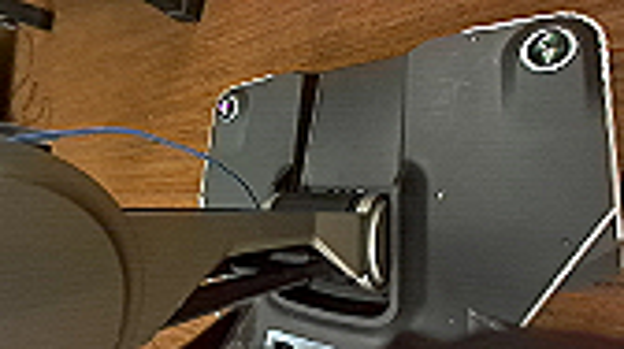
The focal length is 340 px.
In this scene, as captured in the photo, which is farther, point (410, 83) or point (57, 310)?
point (410, 83)

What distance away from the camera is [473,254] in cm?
41.2

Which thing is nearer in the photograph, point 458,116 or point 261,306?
point 458,116

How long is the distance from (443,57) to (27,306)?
1.674 feet

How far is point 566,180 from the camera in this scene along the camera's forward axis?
382mm

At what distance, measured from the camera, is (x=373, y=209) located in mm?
407

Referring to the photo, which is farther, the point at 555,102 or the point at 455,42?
the point at 455,42

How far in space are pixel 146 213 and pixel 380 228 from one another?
0.286m

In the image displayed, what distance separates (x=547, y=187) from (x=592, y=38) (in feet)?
0.595

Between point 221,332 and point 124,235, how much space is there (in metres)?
0.079

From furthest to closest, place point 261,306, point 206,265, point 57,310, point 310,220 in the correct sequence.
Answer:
point 261,306, point 310,220, point 206,265, point 57,310

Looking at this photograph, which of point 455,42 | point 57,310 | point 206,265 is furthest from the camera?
point 455,42

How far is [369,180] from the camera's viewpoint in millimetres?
532

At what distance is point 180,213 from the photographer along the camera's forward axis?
0.210 metres

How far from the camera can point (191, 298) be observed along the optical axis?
238mm

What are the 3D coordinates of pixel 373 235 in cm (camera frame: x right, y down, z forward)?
(7.3, 7.3, 39.7)

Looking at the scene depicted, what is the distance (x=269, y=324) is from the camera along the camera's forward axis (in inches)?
21.54

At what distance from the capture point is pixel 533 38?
41.7cm

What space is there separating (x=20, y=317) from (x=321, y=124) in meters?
0.537

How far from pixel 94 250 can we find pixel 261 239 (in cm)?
14.0

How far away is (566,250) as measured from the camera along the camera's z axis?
1.199 feet

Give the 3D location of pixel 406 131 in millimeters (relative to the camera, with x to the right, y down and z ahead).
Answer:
(137, -61, 484)

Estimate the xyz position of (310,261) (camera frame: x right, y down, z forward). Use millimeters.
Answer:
(-1, 97, 371)
